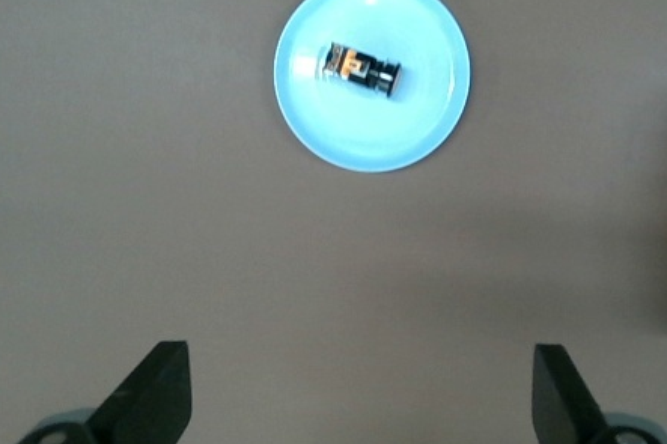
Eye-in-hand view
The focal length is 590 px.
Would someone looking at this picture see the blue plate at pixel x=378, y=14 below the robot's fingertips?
no

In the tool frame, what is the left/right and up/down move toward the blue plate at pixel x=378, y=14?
0.9 cm left and 16.3 cm up

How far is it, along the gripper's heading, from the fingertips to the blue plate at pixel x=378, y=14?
41.4 cm

